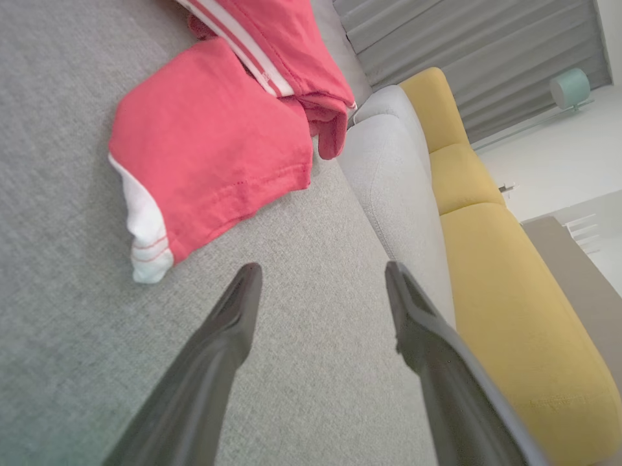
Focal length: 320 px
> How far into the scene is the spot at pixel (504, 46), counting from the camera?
296.1 centimetres
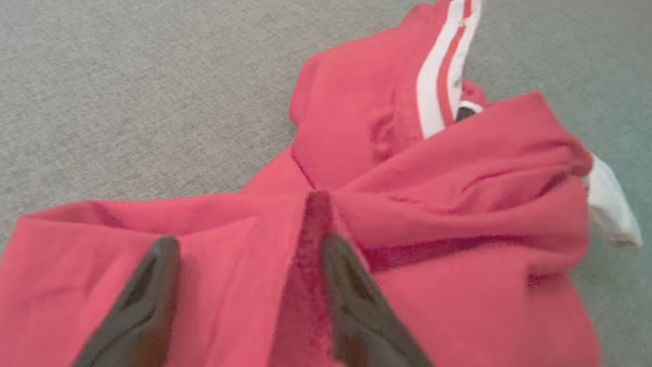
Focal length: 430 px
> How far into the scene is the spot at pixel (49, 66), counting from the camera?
19.1 centimetres
